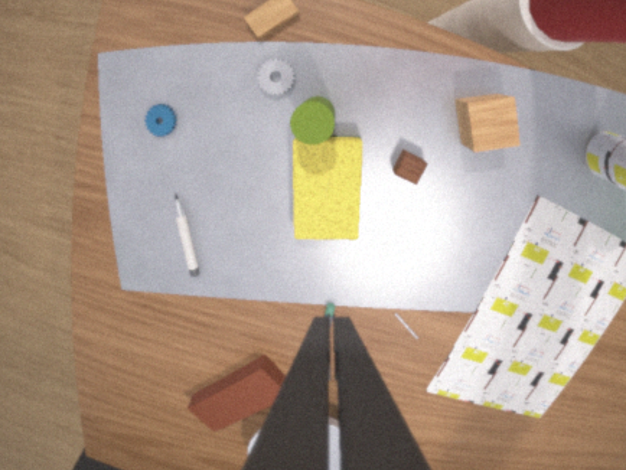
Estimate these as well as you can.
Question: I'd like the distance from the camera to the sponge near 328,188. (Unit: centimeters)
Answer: 41.7 centimeters from the camera.

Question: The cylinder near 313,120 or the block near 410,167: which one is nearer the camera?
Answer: The cylinder, I think.

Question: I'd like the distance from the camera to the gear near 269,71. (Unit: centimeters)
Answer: I'd say 39.6 centimeters.

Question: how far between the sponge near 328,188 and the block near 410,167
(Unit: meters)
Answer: Estimated: 0.083 meters.

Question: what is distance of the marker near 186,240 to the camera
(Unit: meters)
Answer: That's 0.466 meters.

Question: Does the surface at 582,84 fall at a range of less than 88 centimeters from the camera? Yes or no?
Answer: yes

